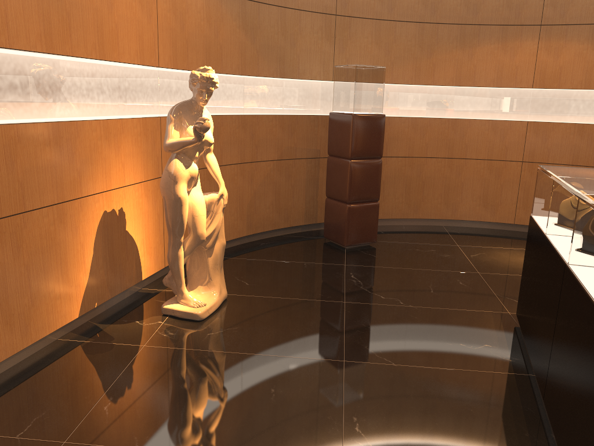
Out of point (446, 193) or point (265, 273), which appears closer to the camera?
point (265, 273)

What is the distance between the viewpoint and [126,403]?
2.79m

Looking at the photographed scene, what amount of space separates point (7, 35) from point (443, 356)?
3248 mm

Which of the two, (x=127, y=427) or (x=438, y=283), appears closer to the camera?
(x=127, y=427)

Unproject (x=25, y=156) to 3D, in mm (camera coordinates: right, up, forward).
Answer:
(-1585, 388, 3006)

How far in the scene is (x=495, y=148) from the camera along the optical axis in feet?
22.0

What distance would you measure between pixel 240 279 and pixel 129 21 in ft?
7.65

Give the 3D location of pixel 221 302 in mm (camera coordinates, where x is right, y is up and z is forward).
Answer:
(-605, -638, 4142)

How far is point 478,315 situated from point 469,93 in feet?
11.6

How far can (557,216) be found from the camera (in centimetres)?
297

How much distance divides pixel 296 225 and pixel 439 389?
356 cm

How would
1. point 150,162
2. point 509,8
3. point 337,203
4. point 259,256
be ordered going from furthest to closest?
point 509,8
point 337,203
point 259,256
point 150,162

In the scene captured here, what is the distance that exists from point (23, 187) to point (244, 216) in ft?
9.63

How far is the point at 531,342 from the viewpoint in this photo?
3.34 m

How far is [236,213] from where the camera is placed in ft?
18.5

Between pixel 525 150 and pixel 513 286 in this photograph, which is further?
pixel 525 150

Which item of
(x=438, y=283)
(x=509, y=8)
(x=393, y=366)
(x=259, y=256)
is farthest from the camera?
(x=509, y=8)

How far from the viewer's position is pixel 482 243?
6.24 m

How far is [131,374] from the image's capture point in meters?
3.08

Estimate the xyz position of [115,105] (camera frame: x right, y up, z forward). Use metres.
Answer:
(-1.33, 0.86, 3.77)

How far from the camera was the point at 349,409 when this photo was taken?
9.20ft

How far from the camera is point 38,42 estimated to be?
3.02 m

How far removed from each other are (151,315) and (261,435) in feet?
5.50
